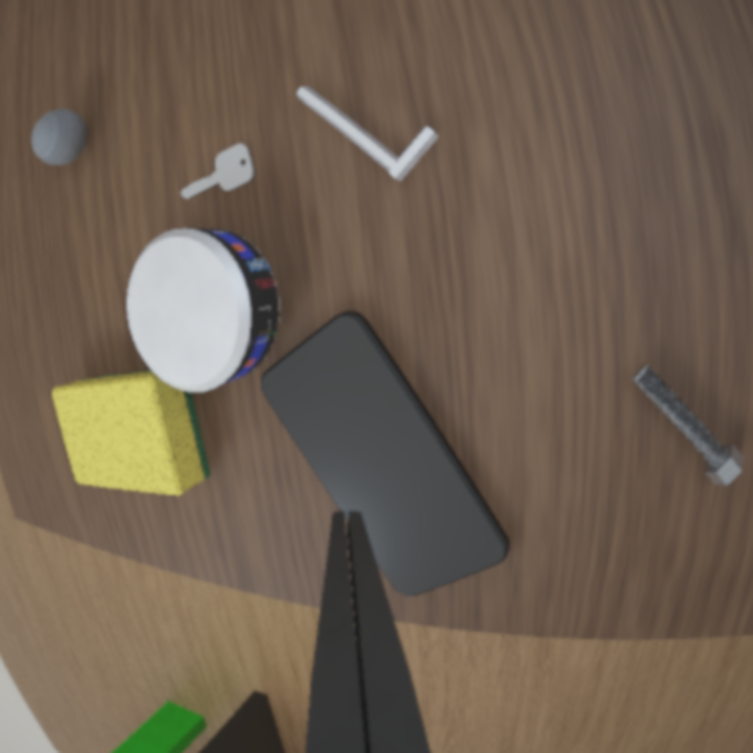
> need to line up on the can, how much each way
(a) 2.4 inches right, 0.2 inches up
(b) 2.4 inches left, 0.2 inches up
(b) 2.4 inches left, 0.2 inches up
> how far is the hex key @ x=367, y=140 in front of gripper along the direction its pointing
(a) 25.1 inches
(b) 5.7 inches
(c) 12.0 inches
(b) 5.7 inches
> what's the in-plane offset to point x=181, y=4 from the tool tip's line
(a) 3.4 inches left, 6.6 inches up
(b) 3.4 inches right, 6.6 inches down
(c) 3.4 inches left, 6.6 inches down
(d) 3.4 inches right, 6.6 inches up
(a) 3.4 inches left, 6.6 inches up
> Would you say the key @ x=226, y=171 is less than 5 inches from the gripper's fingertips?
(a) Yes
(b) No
(b) No
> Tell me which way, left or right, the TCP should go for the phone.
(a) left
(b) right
(b) right
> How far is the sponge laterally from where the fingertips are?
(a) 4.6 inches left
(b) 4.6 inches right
(a) 4.6 inches left
